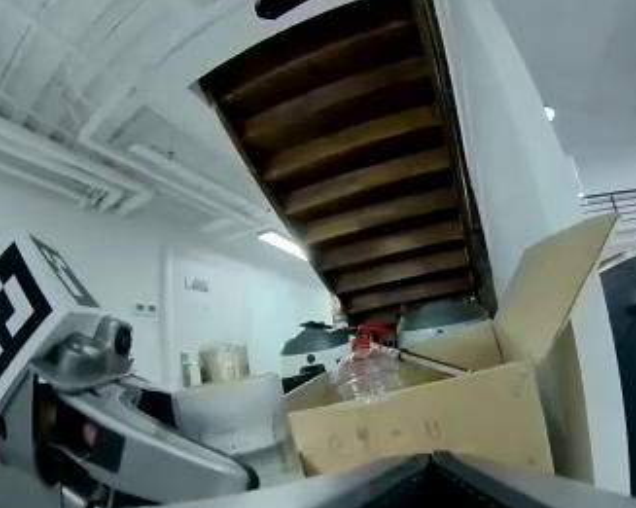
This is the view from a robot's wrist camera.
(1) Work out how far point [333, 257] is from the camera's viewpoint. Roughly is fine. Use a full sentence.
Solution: The z-distance from the camera to point [333, 257] is 242 centimeters.
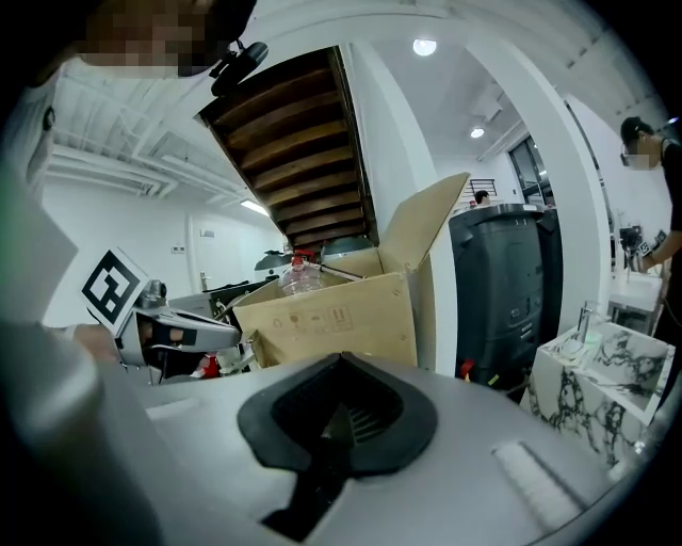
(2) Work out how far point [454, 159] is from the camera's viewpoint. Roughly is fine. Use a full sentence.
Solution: The z-distance from the camera to point [454, 159] is 427 centimeters.
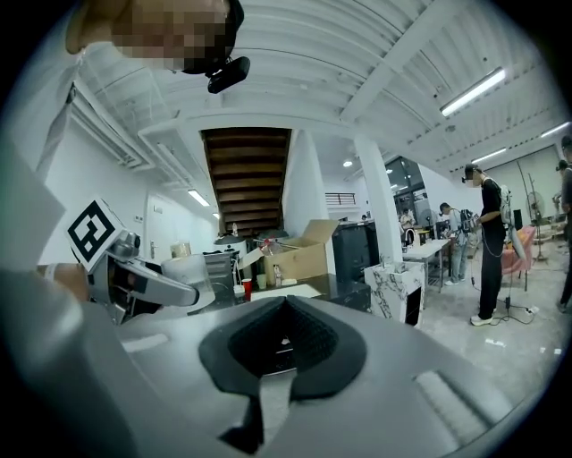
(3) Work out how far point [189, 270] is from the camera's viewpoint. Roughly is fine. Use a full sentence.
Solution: The z-distance from the camera to point [189, 270] is 15 centimeters.
